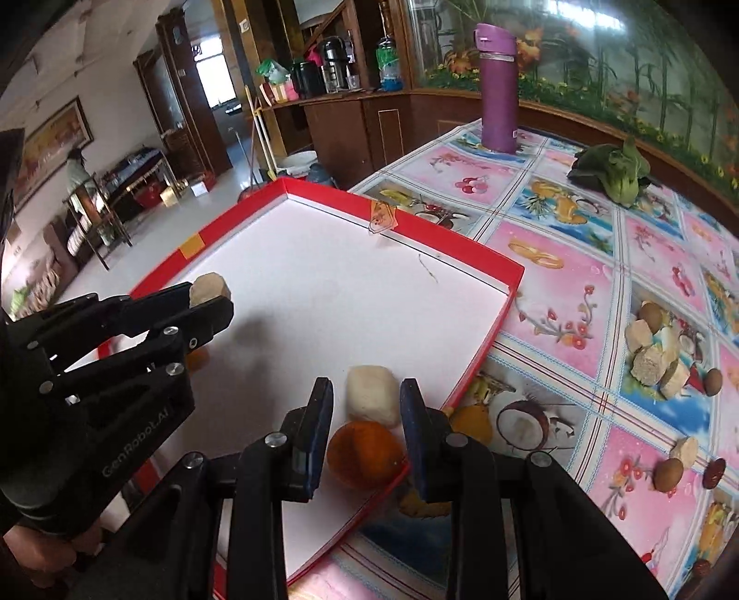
How far away from the viewer does the glossy tablecloth at pixel <578, 278> sit?
19.0 centimeters from the camera.
How far away from the viewer does the spot at <346, 555> sit?
10.3 centimeters from the camera.
How far away from the viewer does the spot at <511, 192> sit?
28.2 centimeters from the camera.
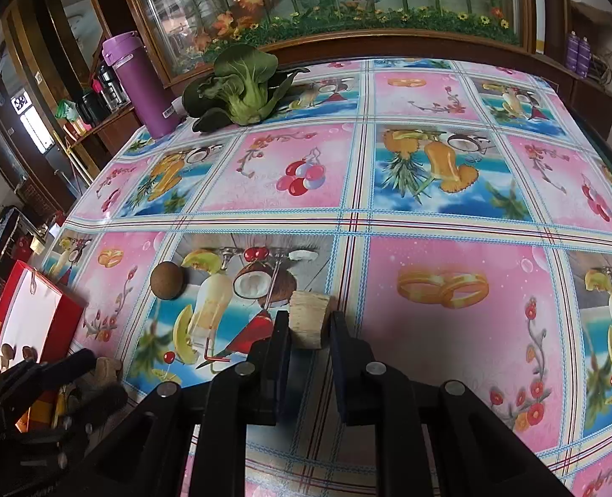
How far away from the viewer does the purple bottle at pixel <140, 84> sit?
30.0 centimeters from the camera.
How far away from the viewer does the pale cut chunk at pixel <309, 319> sit?
11.4 centimeters from the camera.
How far away from the viewer does the round brown fruit at pixel <167, 281> sit?
15.1 centimeters from the camera.
